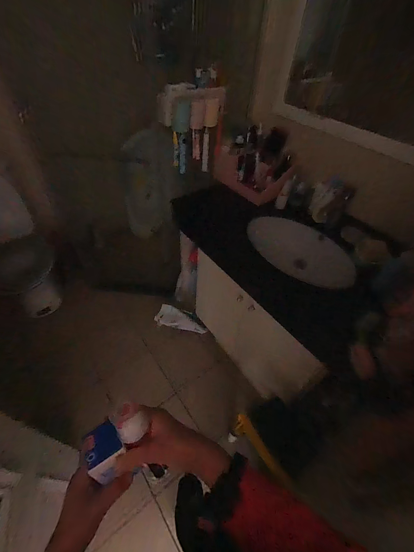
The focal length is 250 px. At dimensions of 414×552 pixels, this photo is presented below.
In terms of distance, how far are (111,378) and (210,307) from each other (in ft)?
2.127

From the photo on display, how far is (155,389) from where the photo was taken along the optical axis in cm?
131.5

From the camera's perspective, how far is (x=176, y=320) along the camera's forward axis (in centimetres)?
147.2

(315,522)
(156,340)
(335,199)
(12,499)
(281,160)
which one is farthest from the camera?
(156,340)

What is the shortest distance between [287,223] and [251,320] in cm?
48.4

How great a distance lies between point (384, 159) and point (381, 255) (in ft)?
1.240

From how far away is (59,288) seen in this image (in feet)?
4.299

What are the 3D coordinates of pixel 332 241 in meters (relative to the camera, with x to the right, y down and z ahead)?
(0.516, -0.142, 1.016)

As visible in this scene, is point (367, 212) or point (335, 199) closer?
point (367, 212)

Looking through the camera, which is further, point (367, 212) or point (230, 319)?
point (230, 319)

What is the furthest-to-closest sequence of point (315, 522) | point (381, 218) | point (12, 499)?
point (381, 218), point (12, 499), point (315, 522)

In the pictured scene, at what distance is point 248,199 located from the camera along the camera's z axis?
1.201 m

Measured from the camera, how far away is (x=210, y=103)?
965mm

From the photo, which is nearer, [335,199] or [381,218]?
[381,218]

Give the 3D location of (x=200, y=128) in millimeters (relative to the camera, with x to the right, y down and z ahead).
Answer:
(-28, -601, 1012)

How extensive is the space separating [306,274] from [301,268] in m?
0.034

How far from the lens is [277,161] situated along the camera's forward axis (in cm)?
117.4

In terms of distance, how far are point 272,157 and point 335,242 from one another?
50.9 centimetres

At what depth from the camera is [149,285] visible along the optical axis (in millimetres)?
1506

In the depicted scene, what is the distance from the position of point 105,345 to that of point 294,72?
1.664 metres

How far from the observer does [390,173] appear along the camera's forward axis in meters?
0.891

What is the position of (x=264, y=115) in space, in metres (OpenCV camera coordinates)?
(0.261, -0.733, 1.132)

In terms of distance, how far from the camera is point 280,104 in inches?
41.91
